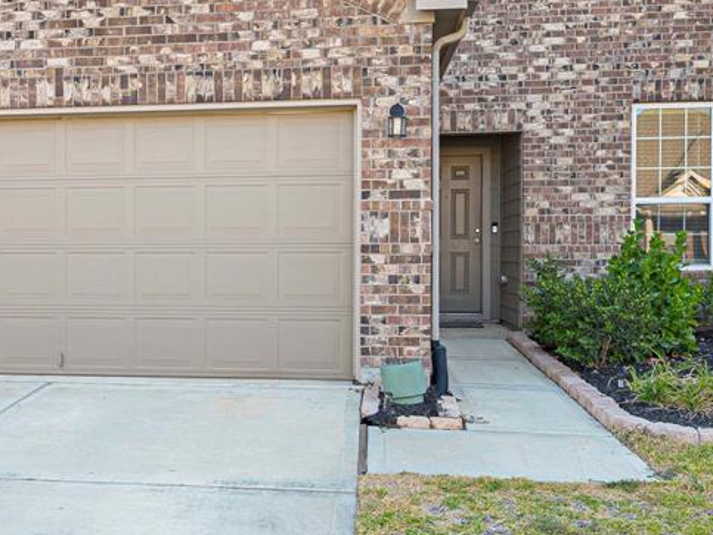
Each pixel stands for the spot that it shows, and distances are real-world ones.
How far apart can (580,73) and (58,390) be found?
647cm

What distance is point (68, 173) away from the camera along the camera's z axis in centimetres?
665

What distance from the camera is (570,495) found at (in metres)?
4.35

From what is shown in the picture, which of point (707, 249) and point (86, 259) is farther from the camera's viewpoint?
point (707, 249)

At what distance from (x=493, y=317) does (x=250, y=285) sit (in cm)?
446

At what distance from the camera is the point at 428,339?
21.3 feet

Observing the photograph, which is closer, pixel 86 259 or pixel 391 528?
pixel 391 528

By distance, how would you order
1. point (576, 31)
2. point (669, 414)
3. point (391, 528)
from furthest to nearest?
1. point (576, 31)
2. point (669, 414)
3. point (391, 528)

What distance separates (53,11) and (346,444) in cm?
421

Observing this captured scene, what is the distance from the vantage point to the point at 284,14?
6417 mm

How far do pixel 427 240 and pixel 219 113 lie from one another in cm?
197

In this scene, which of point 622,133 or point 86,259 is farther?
point 622,133

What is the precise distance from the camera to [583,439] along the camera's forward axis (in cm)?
539

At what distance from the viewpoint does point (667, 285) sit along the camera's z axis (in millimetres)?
7357

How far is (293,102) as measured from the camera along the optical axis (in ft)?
21.2

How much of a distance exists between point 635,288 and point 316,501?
4210 millimetres

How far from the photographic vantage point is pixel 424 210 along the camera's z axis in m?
6.39

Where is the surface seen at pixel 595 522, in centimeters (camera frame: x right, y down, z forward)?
(107, 115, 400)

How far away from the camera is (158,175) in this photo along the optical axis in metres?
6.65

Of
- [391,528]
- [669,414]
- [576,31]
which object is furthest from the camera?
[576,31]

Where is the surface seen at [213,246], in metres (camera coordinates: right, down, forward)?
(-1.18, -0.18, 6.66)

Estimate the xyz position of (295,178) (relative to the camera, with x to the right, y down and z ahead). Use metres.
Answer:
(-0.50, -0.73, 6.62)

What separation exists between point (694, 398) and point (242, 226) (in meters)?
3.45
